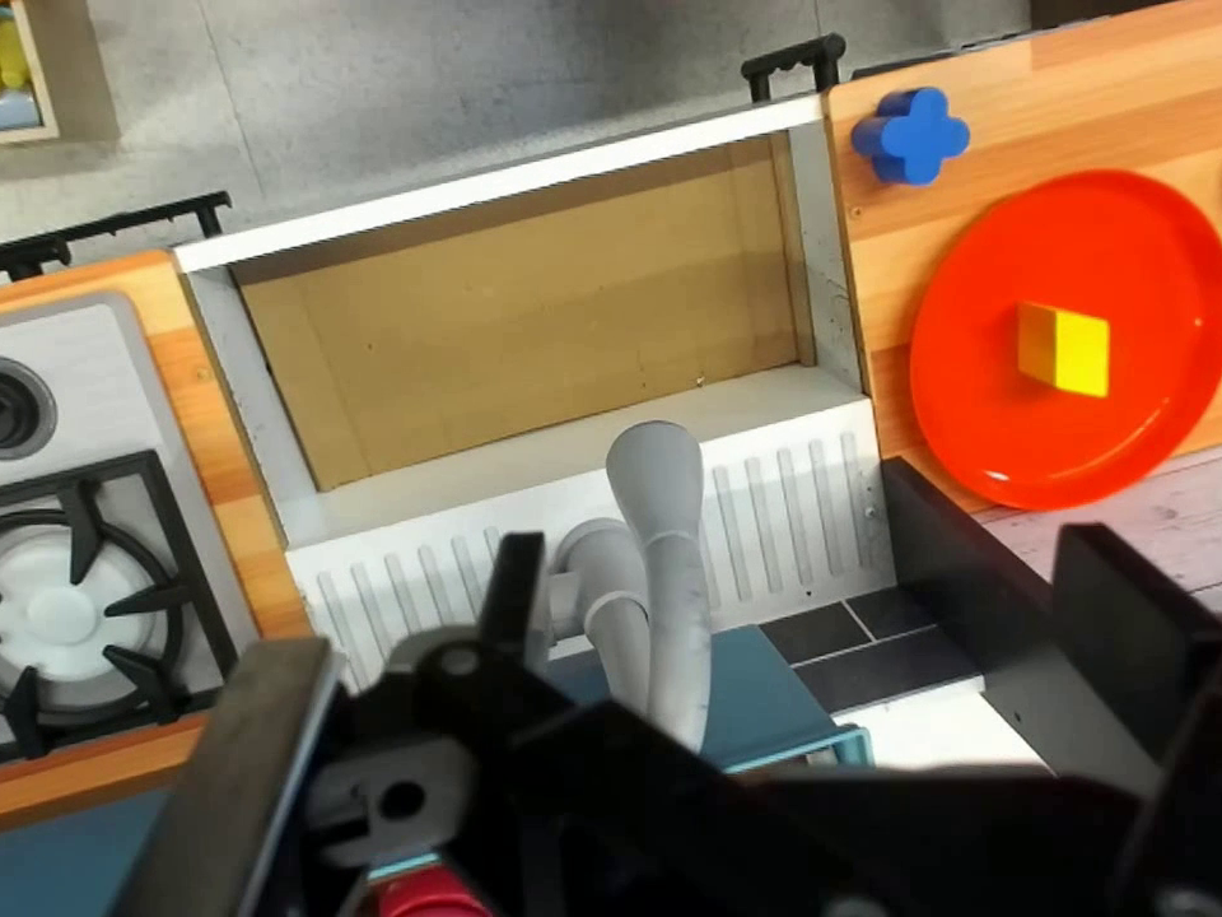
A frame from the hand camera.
Prompt: Can I get the width of the yellow block seen at 1060,335?
Options: 1.1 cm | 4.5 cm | 2.3 cm | 9.1 cm
Response: 4.5 cm

Prompt: Now find how far the red plate seen at 1095,246 is from the yellow block seen at 1060,335.
Options: 13.1 cm | 27.7 cm | 2.9 cm | 6.2 cm
Response: 6.2 cm

Prompt: How far away from the viewer does the yellow block seen at 1060,335 sit?
Options: 45.5 cm | 22.8 cm
Response: 45.5 cm

Prompt: Find the depth of the red plate seen at 1095,246.
Options: 48.0 cm | 24.5 cm
Response: 48.0 cm

